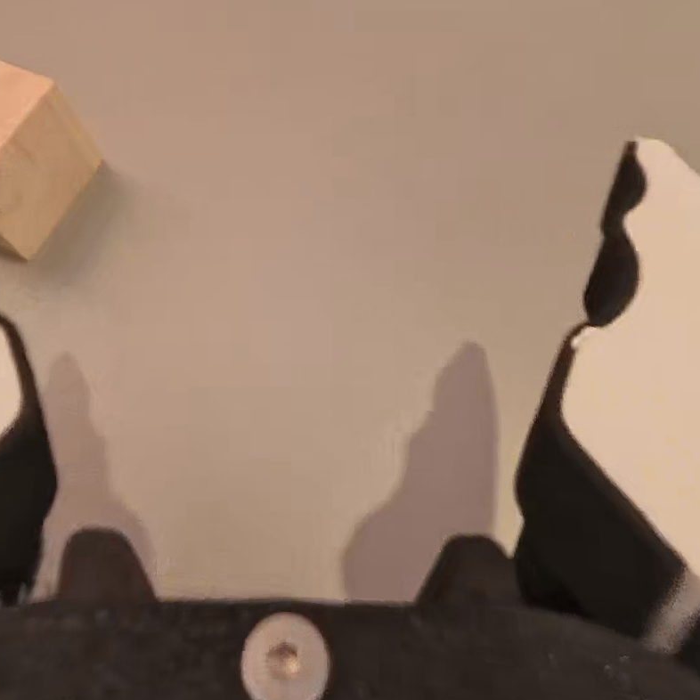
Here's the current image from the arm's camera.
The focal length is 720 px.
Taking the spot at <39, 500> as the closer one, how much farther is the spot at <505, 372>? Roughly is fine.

6 inches.

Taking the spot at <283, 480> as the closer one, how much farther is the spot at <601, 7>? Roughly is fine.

2 inches.

